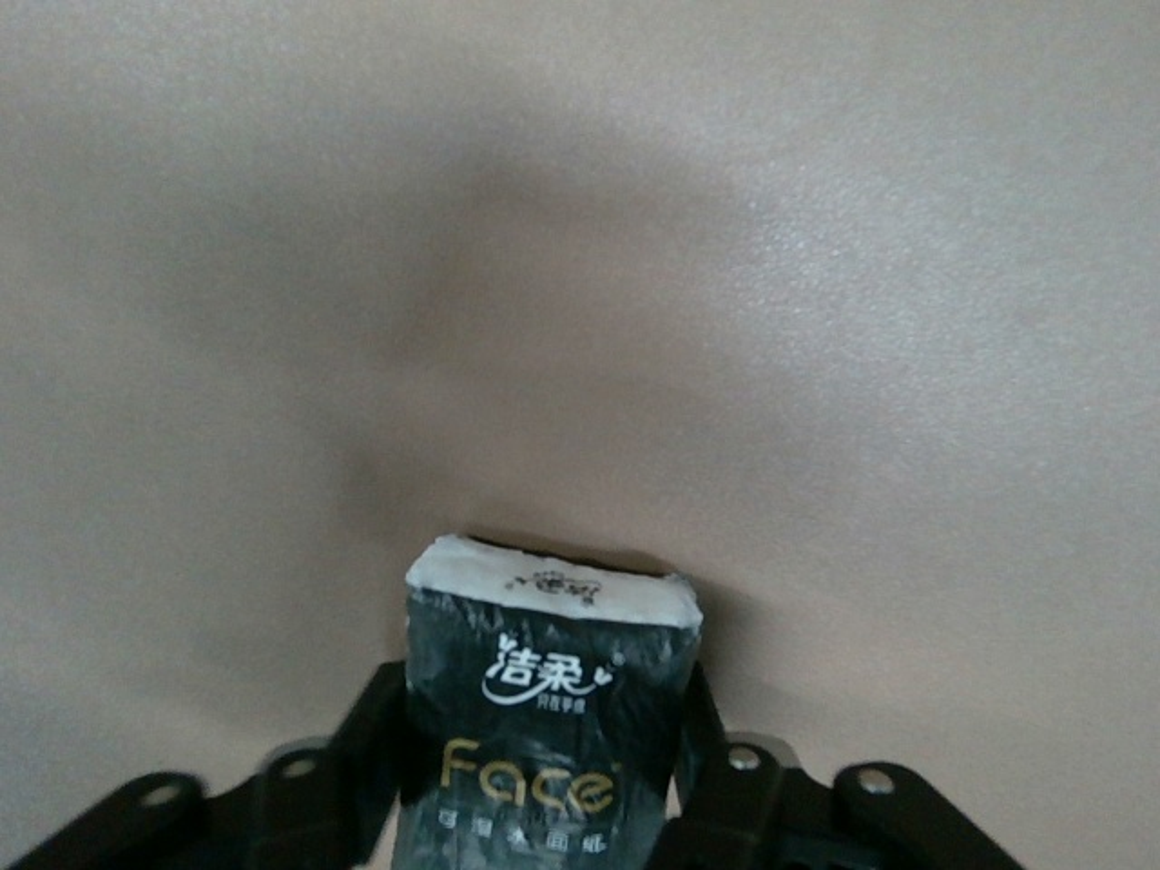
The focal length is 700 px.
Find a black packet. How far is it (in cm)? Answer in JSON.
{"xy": [550, 666], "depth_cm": 11.8}
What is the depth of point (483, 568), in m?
0.125
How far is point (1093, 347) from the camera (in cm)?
12.2
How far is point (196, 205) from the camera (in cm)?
12.2
